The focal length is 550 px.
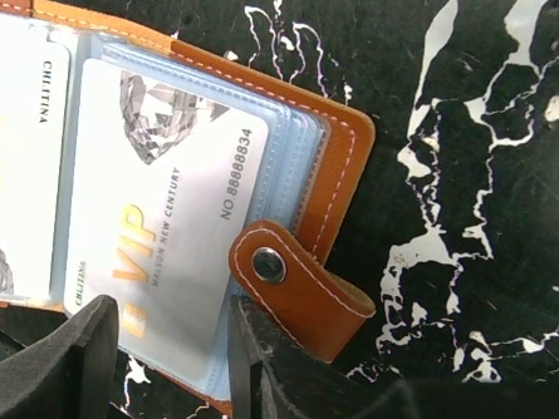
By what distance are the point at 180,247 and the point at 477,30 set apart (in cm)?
8.7

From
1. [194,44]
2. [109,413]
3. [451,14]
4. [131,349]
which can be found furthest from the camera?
[109,413]

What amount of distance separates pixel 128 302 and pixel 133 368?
3.9cm

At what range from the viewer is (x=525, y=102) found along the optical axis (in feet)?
0.381

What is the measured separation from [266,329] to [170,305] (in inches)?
2.07

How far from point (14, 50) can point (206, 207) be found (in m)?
0.067

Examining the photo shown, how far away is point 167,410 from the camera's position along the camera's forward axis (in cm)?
18.7

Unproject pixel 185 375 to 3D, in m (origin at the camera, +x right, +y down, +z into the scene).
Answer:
(-0.029, 0.052, 0.164)

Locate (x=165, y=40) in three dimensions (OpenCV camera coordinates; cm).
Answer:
(-3.0, -4.4, 14.2)

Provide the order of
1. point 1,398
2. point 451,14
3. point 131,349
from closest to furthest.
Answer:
point 1,398 → point 451,14 → point 131,349

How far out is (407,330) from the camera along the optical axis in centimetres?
14.0

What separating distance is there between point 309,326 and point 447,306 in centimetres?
3.3

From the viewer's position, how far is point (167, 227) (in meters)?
0.148

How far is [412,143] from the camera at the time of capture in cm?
12.7

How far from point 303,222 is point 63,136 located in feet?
0.238

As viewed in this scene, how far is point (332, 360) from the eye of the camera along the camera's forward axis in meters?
0.138

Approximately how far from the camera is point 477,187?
12.4 centimetres

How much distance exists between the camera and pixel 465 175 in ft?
0.408

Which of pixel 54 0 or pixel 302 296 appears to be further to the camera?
pixel 54 0

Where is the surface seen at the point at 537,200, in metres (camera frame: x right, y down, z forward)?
(0.052, -0.002, 0.120)

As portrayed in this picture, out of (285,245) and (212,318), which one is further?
(212,318)

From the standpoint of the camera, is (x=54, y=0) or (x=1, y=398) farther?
(x=54, y=0)

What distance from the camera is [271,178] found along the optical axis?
13.4cm
